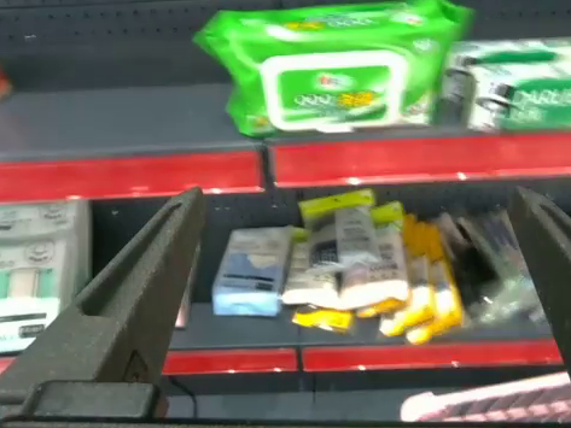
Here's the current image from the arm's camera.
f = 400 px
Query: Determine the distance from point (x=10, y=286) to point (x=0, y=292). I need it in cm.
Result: approx. 1.7 centimeters
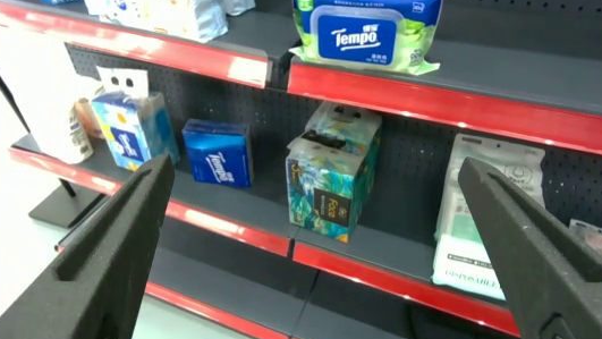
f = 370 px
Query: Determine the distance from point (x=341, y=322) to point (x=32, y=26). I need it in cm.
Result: approx. 94.1 centimeters
